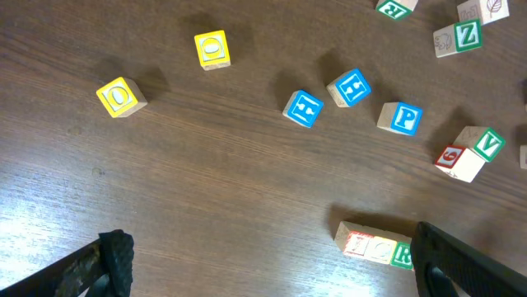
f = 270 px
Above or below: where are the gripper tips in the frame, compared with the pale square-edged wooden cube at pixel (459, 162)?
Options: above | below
below
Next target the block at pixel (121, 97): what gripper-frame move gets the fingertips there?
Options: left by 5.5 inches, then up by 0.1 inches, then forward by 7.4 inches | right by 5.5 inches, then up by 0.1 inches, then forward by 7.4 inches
left by 5.5 inches, then up by 0.1 inches, then forward by 7.4 inches
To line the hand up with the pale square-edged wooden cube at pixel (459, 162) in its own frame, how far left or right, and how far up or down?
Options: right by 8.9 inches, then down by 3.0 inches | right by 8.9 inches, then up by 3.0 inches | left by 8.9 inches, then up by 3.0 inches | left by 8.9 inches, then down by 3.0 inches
right by 8.9 inches, then down by 3.0 inches
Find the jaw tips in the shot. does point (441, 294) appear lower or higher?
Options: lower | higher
lower
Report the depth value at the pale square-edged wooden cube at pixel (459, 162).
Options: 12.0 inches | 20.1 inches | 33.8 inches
12.0 inches
